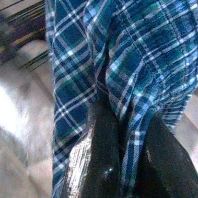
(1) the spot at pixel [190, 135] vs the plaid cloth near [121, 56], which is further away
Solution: The spot at pixel [190, 135] is the more distant one.
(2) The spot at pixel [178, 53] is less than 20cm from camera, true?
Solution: yes
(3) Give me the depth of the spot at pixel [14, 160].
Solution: 112.7cm.
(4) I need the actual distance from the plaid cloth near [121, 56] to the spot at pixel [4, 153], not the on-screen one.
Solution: Roughly 129.9cm.
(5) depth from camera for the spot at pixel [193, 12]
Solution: I'd say 7.3cm.
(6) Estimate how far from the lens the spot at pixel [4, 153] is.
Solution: About 118.9cm.
